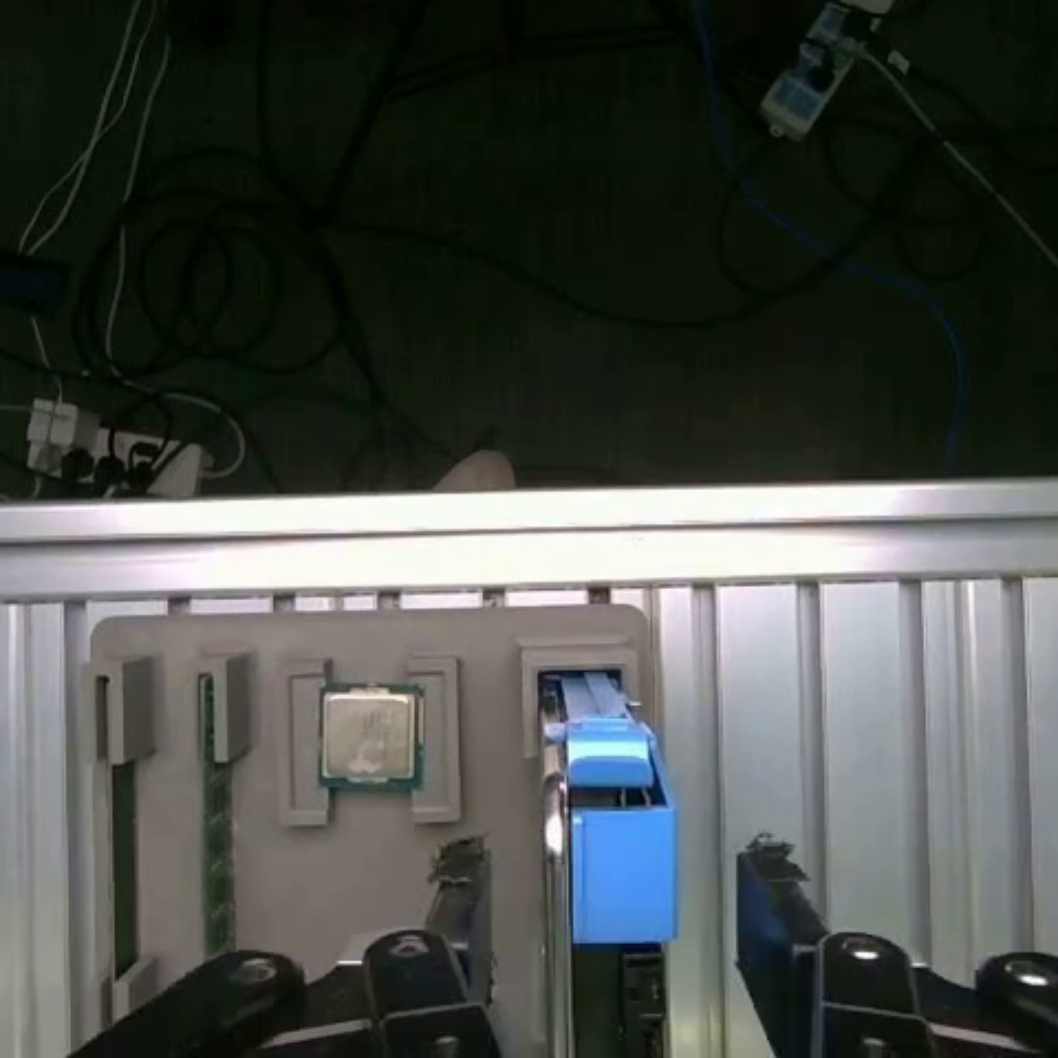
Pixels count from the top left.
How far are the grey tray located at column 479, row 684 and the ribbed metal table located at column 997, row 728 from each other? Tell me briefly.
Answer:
0.197 m or so.
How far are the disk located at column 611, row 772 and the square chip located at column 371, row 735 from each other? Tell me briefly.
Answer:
0.156 m or so.
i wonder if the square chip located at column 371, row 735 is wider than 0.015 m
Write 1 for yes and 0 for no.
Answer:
1
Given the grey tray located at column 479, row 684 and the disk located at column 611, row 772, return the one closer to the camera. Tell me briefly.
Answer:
Pretty sure it's the disk.
